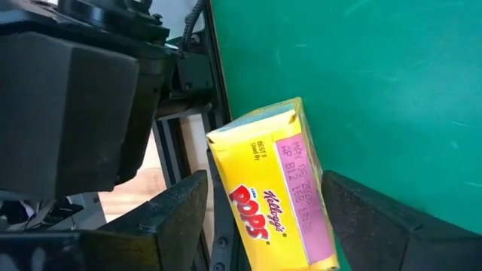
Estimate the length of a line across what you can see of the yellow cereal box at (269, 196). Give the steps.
True size ≈ 3.9 cm
Endpoints: (231, 207), (320, 182)
Apparent size = √((320 − 231)² + (207 − 182)²) = 92 px
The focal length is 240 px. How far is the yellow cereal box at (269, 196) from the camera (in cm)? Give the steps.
Distance from the camera = focal length × true size / apparent size = 240 × 3.9 / 92 = 10.2 cm
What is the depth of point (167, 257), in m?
0.065
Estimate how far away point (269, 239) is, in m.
0.103
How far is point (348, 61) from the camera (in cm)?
19.2
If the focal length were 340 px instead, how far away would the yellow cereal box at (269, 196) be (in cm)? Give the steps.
Distance from the camera = focal length × true size / apparent size = 340 × 3.9 / 92 = 14.4 cm
